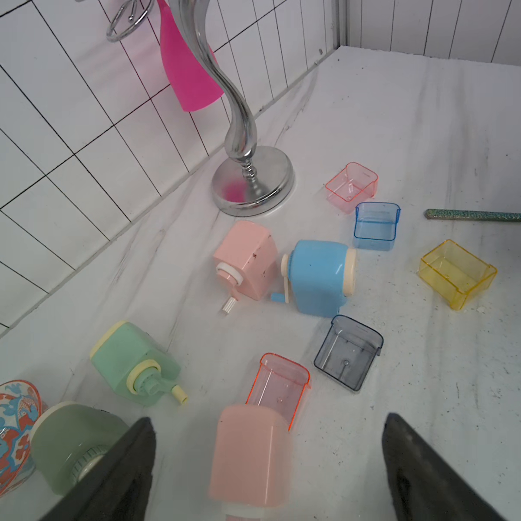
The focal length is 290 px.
The straight-line distance between the gripper tips and the pink tray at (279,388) is 23.9 centimetres.
Laterally, the pink pencil sharpener lies away from the gripper tips by 0.6 centimetres left.
The pink pencil sharpener lies ahead of the gripper tips, along the gripper axis, by 7.7 centimetres.
In the wrist camera image, the vertical offset of the pink pencil sharpener from the gripper's pointing line is 13.6 centimetres down.
